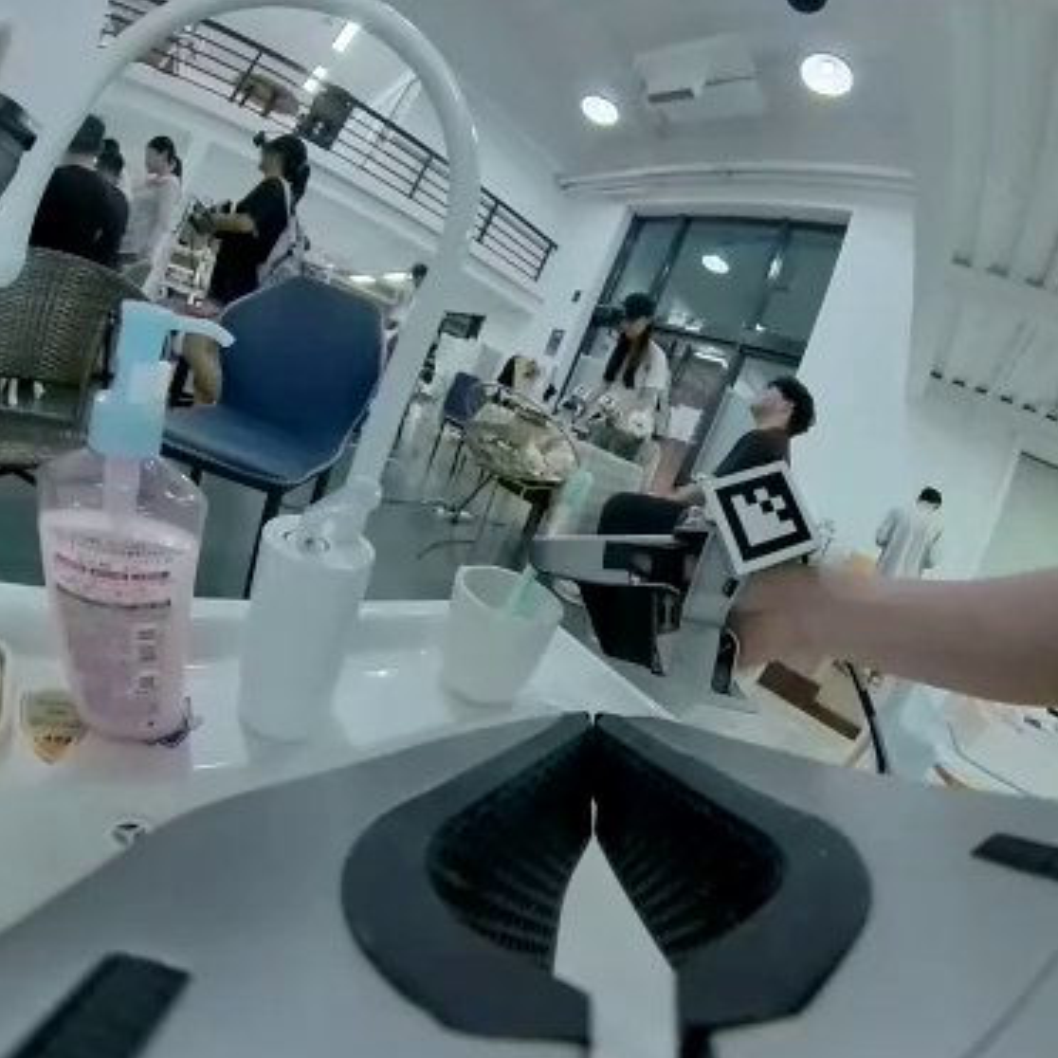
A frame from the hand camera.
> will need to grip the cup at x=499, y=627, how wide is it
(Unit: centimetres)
About 7.0 centimetres.
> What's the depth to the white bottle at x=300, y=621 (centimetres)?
I'd estimate 17.5 centimetres.
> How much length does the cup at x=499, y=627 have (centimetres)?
close to 9.9 centimetres
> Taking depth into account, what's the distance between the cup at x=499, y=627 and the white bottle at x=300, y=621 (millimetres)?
Estimated: 128 millimetres.
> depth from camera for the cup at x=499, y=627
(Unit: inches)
Roughly 10.8 inches from the viewpoint.
